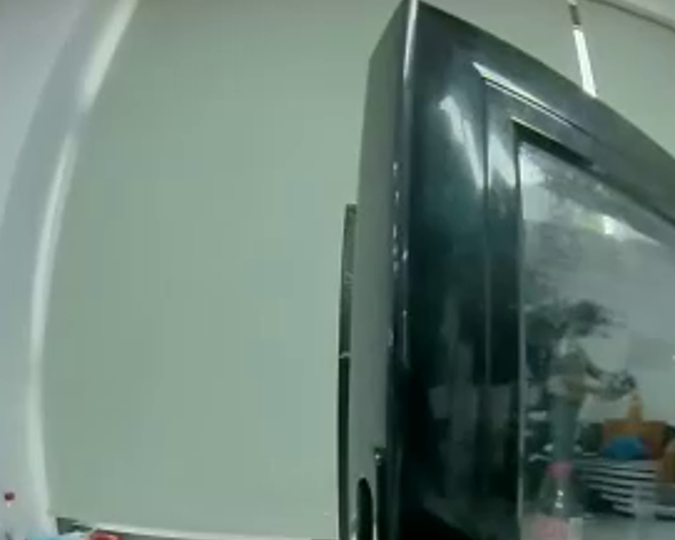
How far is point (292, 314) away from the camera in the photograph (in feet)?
3.410

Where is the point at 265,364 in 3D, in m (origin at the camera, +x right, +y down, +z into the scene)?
(-0.199, 0.245, 1.011)

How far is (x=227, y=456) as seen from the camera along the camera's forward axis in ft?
3.134

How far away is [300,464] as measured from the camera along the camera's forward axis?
0.925 m

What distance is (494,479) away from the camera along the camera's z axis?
0.094 meters

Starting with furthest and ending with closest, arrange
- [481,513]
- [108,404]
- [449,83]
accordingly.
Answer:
[108,404]
[449,83]
[481,513]

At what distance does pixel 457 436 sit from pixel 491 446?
0.042 ft

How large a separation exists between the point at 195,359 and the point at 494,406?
1057 mm

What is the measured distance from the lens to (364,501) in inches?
3.77

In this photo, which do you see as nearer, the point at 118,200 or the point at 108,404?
the point at 108,404

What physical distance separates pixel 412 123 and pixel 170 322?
1093mm

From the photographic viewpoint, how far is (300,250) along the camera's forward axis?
1.088 m

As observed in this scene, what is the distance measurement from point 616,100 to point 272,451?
1636 mm

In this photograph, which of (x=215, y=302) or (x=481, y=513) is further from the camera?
(x=215, y=302)

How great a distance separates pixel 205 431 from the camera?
3.222ft

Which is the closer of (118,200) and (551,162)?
(551,162)

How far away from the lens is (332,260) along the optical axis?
1.069m

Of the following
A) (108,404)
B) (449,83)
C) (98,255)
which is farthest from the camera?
(98,255)

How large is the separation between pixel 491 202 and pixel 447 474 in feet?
0.286

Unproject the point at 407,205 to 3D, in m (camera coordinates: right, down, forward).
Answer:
(0.020, -0.020, 0.114)

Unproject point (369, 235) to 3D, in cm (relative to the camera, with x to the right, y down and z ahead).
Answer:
(1.0, -1.1, 12.2)

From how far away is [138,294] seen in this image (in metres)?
1.116

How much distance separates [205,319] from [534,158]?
104.8 cm
